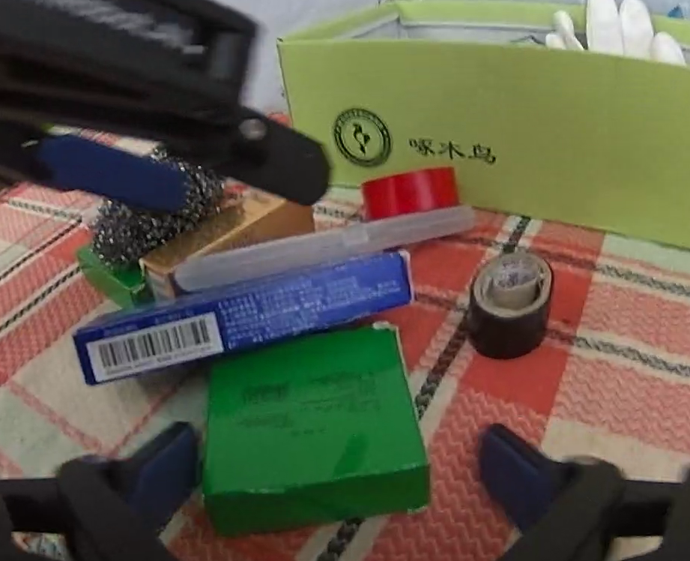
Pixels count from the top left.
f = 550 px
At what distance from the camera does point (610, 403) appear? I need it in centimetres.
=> About 17.2 cm.
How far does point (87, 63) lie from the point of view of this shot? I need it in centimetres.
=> 7.6 cm or so.
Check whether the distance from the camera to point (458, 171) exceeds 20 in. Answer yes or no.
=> No.
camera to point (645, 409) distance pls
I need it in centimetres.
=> About 16.8 cm from the camera.
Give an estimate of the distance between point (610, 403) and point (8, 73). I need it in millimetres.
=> My estimate is 191 mm.
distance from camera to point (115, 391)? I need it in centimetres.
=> I'd estimate 20.1 cm.
